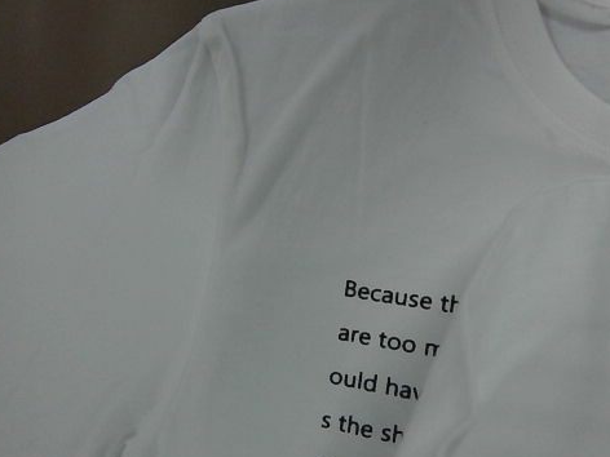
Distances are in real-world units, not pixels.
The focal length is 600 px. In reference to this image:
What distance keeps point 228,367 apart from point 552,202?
189 millimetres

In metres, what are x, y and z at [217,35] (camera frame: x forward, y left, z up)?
(0.345, 0.050, 0.111)

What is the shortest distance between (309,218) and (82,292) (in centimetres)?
14.4

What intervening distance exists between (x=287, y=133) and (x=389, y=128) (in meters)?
0.056

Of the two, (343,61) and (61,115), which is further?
(61,115)

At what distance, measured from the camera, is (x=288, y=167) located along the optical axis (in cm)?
32.7

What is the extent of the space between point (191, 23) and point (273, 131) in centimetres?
8.4

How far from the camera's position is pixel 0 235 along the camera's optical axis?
37.8 cm

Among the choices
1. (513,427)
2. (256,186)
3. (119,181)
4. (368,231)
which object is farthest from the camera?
(119,181)

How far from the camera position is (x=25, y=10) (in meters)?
0.387

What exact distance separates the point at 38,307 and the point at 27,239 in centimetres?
4.2

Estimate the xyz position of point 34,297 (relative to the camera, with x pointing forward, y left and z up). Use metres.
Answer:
(0.367, 0.161, -0.041)

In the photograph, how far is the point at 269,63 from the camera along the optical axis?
33.5 cm

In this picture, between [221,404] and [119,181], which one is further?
[119,181]

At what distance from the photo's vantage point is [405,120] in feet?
1.018

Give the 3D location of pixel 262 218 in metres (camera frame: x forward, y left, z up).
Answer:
(0.329, 0.023, 0.005)

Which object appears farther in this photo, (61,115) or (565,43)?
(61,115)

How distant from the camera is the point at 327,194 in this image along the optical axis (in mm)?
319

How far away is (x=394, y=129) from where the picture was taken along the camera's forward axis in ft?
1.022

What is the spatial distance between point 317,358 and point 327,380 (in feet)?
0.041

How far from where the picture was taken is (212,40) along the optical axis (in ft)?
1.134

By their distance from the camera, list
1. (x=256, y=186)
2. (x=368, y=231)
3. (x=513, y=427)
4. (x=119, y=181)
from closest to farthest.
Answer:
(x=513, y=427) → (x=368, y=231) → (x=256, y=186) → (x=119, y=181)

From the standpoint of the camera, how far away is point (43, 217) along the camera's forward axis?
37.0 cm
